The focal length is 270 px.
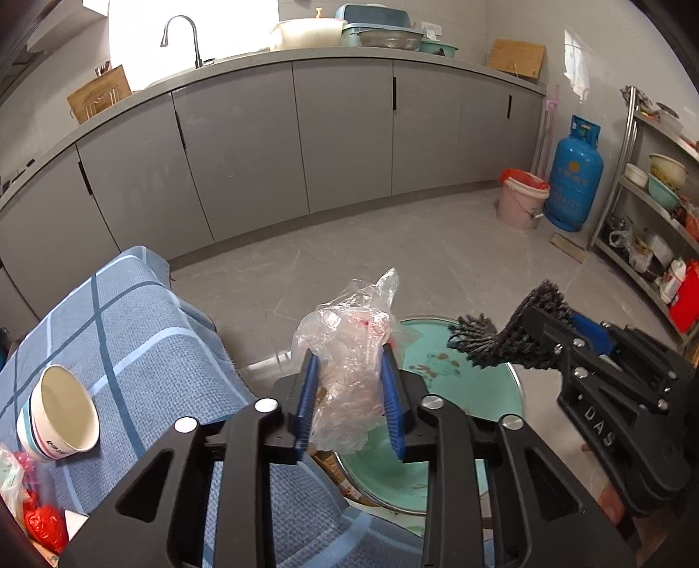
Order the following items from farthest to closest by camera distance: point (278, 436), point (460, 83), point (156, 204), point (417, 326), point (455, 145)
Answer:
1. point (455, 145)
2. point (460, 83)
3. point (156, 204)
4. point (417, 326)
5. point (278, 436)

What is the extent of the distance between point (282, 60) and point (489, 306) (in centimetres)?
111.3

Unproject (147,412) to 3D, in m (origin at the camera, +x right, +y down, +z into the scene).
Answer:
(-0.145, 0.092, 0.142)

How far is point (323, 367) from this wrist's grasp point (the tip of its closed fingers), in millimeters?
25

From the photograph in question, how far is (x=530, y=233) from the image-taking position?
3.770ft

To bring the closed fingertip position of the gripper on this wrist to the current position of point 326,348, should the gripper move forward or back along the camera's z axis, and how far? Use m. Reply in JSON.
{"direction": "back", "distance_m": 0.023}

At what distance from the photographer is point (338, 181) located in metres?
1.085

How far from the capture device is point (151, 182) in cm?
74.3

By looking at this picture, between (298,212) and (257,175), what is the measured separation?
0.249m

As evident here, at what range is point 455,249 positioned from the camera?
1.065m

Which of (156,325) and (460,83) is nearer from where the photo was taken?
(156,325)

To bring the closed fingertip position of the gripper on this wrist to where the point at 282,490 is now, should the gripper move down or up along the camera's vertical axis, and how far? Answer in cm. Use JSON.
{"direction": "down", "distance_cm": 7.8}

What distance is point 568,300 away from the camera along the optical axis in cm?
82.3

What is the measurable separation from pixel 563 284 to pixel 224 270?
56.81 inches

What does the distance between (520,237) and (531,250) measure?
10.3 centimetres

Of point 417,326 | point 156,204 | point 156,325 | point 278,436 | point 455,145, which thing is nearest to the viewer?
point 278,436

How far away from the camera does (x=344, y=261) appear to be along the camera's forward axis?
1.030 meters

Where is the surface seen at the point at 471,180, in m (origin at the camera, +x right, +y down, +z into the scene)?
(0.730, -0.621, 1.369)

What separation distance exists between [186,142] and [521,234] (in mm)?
1521

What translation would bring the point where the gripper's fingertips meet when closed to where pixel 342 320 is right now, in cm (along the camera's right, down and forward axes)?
(-0.1, -2.0, -1.5)

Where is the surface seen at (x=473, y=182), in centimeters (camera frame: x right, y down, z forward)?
(75.0, -61.7, 138.0)

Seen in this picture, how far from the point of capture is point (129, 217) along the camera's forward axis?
77.3 centimetres

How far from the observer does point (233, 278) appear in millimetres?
992

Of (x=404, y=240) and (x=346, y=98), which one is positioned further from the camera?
(x=404, y=240)

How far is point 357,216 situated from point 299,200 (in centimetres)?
30.6

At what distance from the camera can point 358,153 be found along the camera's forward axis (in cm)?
102.6
